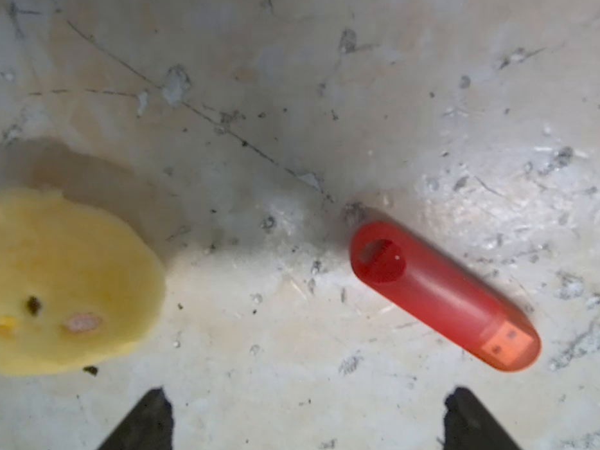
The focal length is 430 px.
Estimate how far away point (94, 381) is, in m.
0.148
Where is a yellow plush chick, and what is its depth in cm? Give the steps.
Location: (45, 289)
Edges: (13, 374), (81, 205)
Apparent size = √((81 - 13)² + (374 - 205)²) = 182 px
Real size ≈ 4.5 cm
Distance from the camera = focal length × real size / apparent size = 430 × 4.5 / 182 = 10.6 cm
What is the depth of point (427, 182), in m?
0.118
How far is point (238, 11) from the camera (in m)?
0.106
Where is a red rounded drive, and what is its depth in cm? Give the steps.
Location: (401, 265)
Edges: (353, 235), (537, 357)
Apparent size = √((537 - 353)² + (357 - 235)²) = 221 px
Real size ≈ 6.5 cm
Distance from the camera = focal length × real size / apparent size = 430 × 6.5 / 221 = 12.6 cm
